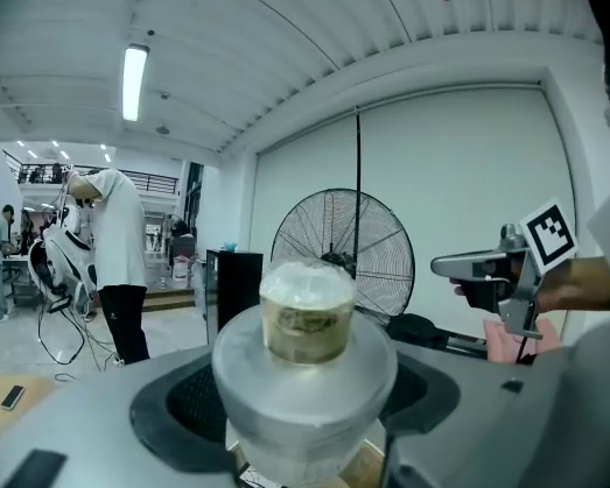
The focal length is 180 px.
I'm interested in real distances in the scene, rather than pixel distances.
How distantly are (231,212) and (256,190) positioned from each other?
0.59 metres

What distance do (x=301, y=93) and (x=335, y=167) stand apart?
103.5 cm

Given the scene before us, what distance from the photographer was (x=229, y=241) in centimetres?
298.0

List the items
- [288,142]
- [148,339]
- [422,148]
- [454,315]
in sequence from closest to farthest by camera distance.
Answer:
[454,315]
[422,148]
[148,339]
[288,142]

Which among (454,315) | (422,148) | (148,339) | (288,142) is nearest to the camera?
(454,315)

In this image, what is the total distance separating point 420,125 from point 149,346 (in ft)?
11.42

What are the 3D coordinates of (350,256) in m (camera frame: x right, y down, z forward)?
(0.232, 0.065, 0.885)

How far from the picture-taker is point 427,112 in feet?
3.93

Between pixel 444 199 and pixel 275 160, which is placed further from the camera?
pixel 275 160

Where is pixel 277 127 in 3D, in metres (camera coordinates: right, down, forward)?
(-0.362, -1.559, 2.111)

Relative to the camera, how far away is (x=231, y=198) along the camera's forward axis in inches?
116.92

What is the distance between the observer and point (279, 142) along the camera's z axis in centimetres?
244.9

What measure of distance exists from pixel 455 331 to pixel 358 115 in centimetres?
220.1

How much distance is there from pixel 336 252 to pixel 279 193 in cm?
178.0

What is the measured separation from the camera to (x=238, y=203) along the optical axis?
109.21 inches

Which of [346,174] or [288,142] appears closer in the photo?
[346,174]

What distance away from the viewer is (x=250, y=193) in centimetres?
281.0

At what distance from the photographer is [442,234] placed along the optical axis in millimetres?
1177

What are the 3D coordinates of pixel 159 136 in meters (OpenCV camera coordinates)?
(-2.676, -2.041, 2.433)

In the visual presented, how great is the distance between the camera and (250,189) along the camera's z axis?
110.13 inches

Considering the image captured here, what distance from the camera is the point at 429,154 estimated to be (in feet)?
4.02

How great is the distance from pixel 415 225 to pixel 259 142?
2.43 meters
